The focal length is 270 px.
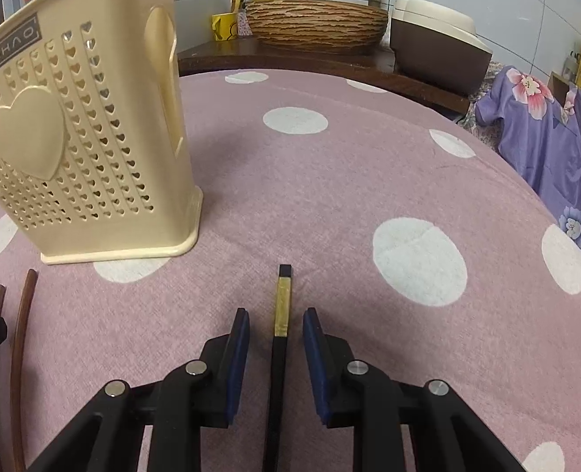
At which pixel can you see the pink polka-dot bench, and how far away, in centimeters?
(365,175), 21.2 centimeters

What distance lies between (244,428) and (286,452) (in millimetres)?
22

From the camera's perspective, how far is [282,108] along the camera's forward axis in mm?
295

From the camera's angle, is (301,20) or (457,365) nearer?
(457,365)

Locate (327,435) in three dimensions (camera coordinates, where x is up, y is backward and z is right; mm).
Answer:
(-86, -94, 18)

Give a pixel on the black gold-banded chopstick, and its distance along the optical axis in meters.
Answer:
(279, 360), 0.116 meters

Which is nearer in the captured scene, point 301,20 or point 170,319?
point 170,319

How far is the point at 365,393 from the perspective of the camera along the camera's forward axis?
0.204 feet

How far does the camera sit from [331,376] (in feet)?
0.233

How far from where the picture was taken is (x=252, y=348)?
0.393ft

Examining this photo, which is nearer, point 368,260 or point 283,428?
point 283,428

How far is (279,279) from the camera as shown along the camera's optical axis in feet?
0.468

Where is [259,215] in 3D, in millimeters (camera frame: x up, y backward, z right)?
(13, -177, -20)

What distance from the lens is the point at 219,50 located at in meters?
0.598

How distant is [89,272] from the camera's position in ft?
0.462

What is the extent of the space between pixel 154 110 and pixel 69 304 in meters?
0.129

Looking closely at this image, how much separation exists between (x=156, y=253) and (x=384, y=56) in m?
0.772

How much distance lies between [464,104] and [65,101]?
25.36 inches

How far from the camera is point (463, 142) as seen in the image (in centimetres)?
27.7
